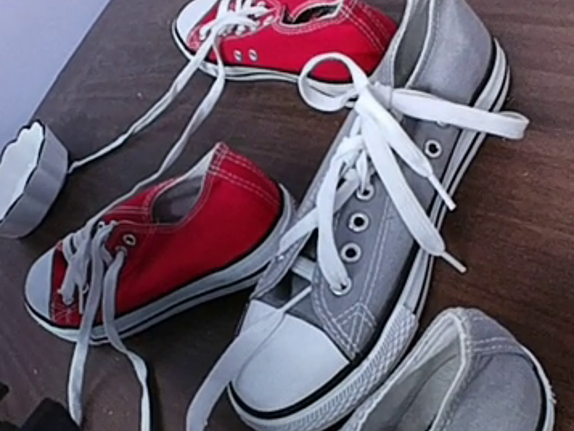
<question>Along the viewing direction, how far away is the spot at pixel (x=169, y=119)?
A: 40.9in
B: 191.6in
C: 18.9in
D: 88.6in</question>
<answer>C</answer>
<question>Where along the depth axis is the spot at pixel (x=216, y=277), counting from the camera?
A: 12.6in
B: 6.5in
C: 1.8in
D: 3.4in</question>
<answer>A</answer>
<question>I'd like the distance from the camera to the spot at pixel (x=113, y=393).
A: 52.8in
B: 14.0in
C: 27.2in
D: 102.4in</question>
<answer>B</answer>
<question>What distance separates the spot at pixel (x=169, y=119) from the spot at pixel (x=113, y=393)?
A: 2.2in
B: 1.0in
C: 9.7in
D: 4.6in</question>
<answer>C</answer>
